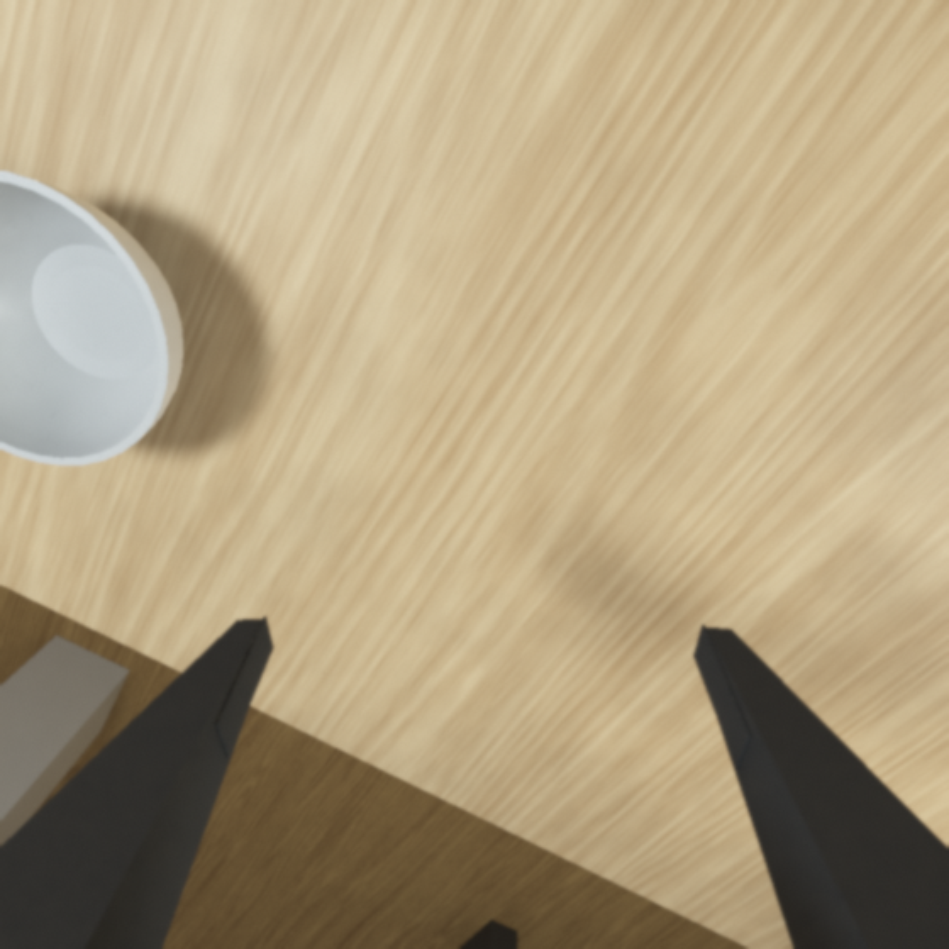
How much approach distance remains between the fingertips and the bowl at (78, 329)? Around 13.8 centimetres forward.
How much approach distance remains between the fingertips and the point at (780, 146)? Around 13.8 centimetres forward.
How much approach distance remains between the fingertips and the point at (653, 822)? Around 9.5 centimetres forward.
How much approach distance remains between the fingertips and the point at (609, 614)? Around 11.5 centimetres forward.
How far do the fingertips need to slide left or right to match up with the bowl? Estimate: 16.6 centimetres left.
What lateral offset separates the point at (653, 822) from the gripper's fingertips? 9.9 centimetres right to line up with the point at (653, 822).
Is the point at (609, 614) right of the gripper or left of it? Right, I think.
